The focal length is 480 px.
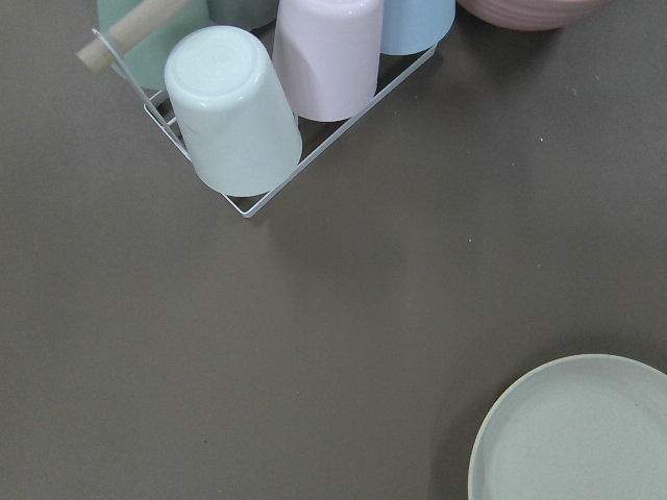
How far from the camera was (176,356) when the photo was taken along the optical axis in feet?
1.28

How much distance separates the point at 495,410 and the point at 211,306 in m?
0.23

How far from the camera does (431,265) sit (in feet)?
1.32

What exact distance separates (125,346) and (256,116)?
0.759 ft

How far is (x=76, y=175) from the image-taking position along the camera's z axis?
41.4 centimetres

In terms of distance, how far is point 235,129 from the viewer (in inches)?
10.58

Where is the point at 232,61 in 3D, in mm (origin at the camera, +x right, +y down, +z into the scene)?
(-54, -101, 258)

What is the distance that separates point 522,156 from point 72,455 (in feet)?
1.45

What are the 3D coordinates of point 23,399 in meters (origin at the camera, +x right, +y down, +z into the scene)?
(-0.247, 0.117, 0.384)

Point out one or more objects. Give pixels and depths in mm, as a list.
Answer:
- cup rack (247,215): 401 mm

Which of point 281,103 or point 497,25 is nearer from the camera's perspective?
point 281,103

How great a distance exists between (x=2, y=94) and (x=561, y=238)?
50.1 cm

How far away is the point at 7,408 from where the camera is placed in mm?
383

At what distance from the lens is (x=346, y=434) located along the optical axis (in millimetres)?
380

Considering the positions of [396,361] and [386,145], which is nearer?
[396,361]

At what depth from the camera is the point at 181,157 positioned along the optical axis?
1.369 ft

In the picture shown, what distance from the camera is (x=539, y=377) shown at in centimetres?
37.0

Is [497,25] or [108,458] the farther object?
[497,25]
